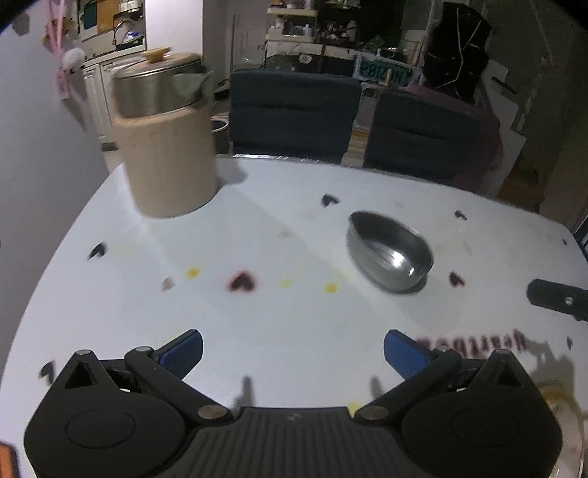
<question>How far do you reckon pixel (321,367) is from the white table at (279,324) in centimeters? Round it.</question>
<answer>approx. 6 cm</answer>
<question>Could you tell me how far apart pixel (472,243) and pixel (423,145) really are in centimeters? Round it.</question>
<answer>approx. 50 cm</answer>
